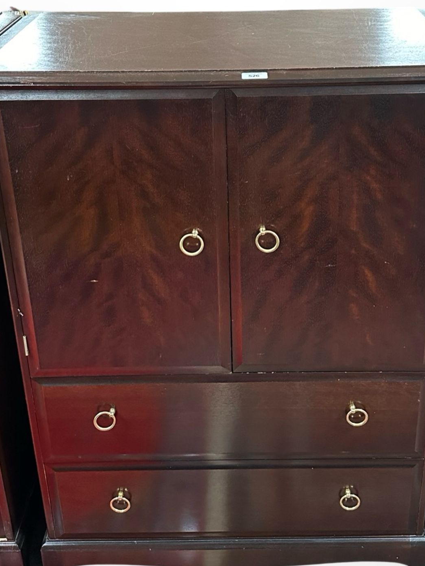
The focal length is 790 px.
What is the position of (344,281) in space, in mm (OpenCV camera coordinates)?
(222, -2, 1320)

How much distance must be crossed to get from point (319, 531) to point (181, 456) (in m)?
0.33

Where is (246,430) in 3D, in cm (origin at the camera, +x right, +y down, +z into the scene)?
(6, 27, 146)

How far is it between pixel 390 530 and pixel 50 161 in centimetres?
96

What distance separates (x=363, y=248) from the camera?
50.9 inches

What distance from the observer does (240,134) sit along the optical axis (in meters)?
1.21

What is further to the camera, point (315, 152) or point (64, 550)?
point (64, 550)

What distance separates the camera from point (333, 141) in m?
1.21

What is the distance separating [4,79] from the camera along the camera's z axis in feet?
3.84

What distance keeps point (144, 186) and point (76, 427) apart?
0.49m

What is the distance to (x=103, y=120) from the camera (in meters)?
1.21

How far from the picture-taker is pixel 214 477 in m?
1.51

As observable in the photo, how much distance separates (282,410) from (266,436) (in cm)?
6

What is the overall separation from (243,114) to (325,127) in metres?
0.13

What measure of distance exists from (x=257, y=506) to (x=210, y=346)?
37 cm

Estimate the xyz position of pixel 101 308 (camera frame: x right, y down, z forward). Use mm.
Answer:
(-189, 43, 1354)

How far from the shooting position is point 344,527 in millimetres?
1543

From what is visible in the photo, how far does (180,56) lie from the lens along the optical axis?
1.27 metres

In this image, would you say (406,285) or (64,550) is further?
(64,550)

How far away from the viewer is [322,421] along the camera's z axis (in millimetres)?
1449
